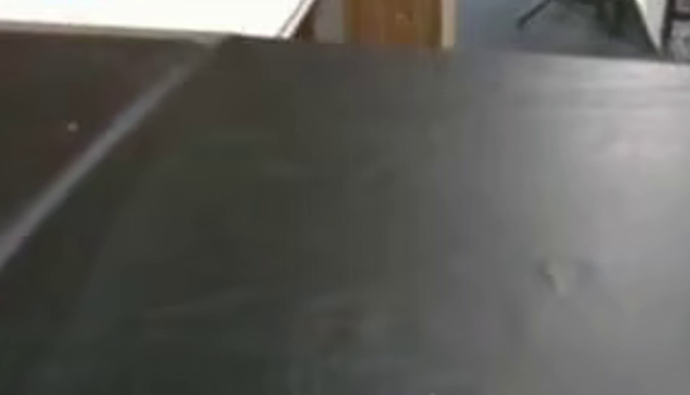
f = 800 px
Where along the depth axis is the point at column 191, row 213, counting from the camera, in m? That's 0.38 meters.
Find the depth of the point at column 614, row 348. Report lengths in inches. 11 inches.
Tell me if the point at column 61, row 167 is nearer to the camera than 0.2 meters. no
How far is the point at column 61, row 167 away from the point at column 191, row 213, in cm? Approximately 8 centimeters.
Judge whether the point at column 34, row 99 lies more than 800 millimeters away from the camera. no
